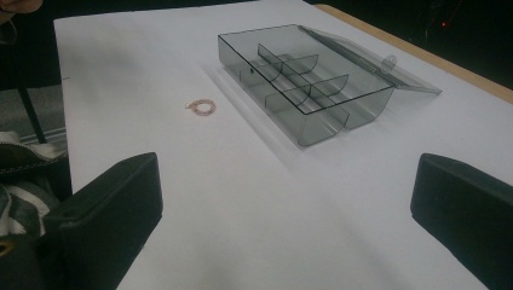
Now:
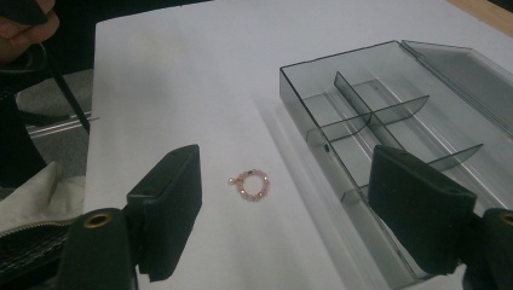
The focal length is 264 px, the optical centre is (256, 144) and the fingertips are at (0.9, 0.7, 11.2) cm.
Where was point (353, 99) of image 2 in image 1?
[271, 58]
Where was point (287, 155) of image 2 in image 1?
[227, 92]
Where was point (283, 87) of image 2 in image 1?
[221, 48]
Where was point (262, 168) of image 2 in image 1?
[209, 98]
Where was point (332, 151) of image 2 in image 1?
[255, 71]
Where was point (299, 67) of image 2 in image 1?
[232, 35]
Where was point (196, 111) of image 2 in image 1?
[157, 72]
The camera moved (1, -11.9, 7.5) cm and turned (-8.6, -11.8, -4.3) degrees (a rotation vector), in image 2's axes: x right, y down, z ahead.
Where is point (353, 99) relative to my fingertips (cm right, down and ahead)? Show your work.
Match in image 1: (271, 58)
Lens distortion: small
With the camera's turn undone = (271, 58) rotated by (8.6, 11.8, 4.3) degrees = (339, 11)
Shift in y = 11 − 99 = -88 px
Pixels from centre = 11 − 144 = -133 px
Depth = (focal length × move down − pixels from centre × move ahead) / shift = (264 × (-11.9) − (-133) × 7.5) / (-88) = (-3141.6 − (-997.5)) / (-88) = -2144.1 / (-88) = 24.4 cm
Right of the camera = (x − centre x) × depth / focal length = (353 − 256) × 24.4 / 264 = 9.0 cm
Down from the camera = (y − centre y) × depth / focal length = (99 − 144) × 24.4 / 264 = -4.2 cm
From the fingertips = (right, down, depth) − fingertips = (9.0, -4.2, 24.4) − (0.9, 0.7, 11.2) = (8.1, -4.9, 13.2) cm
Between the fingers? no
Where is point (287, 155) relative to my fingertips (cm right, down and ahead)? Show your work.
Match in image 1: (227, 92)
Lens distortion: small
With the camera's turn undone = (227, 92) rotated by (8.6, 11.8, 4.3) degrees = (287, 49)
Shift in y = 49 − 155 = -106 px
Pixels from centre = 49 − 144 = -95 px
Depth = (focal length × move down − pixels from centre × move ahead) / shift = (264 × (-11.9) − (-95) × 7.5) / (-106) = (-3141.6 − (-712.5)) / (-106) = -2429.1 / (-106) = 22.9 cm
Right of the camera = (x − centre x) × depth / focal length = (287 − 256) × 22.9 / 264 = 2.7 cm
Down from the camera = (y − centre y) × depth / focal length = (155 − 144) × 22.9 / 264 = 1.0 cm
From the fingertips = (right, down, depth) − fingertips = (2.7, 1.0, 22.9) − (0.9, 0.7, 11.2) = (1.8, 0.3, 11.7) cm
Between the fingers? no
